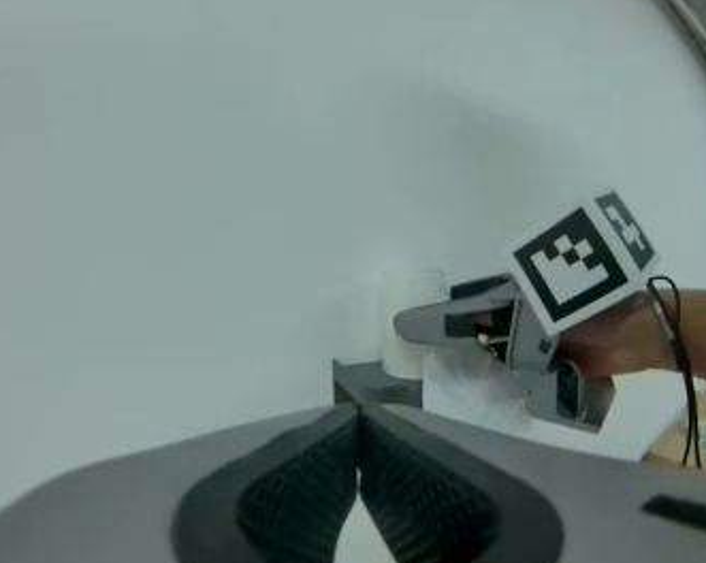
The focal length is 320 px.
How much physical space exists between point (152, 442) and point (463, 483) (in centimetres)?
31.7

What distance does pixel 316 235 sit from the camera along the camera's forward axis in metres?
0.323

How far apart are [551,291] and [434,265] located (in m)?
0.193

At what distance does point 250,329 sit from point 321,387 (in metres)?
0.095

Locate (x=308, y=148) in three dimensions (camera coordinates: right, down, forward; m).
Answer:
(-0.047, -0.139, 0.316)

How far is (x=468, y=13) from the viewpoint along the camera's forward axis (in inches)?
15.66

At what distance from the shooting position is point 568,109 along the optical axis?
487mm

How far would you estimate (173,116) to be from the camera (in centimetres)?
26.6

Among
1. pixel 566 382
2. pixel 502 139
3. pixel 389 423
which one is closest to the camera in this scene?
pixel 389 423

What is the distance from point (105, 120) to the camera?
0.791 feet

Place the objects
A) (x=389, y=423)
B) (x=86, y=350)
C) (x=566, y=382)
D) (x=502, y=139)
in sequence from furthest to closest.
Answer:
(x=502, y=139) > (x=86, y=350) > (x=566, y=382) > (x=389, y=423)

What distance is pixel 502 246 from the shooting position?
41.7cm

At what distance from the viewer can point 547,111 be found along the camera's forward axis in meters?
0.460

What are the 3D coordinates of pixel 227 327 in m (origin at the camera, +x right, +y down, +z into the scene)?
(-0.119, 0.045, 0.294)

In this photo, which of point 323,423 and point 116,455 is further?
point 116,455

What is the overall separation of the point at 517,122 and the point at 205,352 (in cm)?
52.3

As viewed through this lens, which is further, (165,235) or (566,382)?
(165,235)

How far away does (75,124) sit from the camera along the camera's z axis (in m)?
0.230

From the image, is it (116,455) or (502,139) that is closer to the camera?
(116,455)

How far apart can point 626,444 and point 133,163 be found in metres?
1.053

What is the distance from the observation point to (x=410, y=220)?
362mm

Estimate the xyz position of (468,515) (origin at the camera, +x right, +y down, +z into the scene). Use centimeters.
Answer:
(2.6, 5.4, 6.3)

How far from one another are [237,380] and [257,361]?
0.026m
